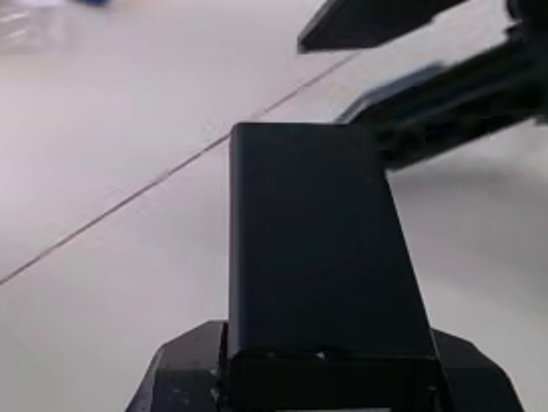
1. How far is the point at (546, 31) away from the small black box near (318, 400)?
178 millimetres.
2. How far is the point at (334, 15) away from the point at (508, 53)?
83 millimetres.
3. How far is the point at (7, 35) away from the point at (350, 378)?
365 millimetres.
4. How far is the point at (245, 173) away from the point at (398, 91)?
153 millimetres.
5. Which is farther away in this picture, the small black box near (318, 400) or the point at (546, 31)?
The point at (546, 31).
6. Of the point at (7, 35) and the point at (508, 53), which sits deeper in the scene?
The point at (7, 35).
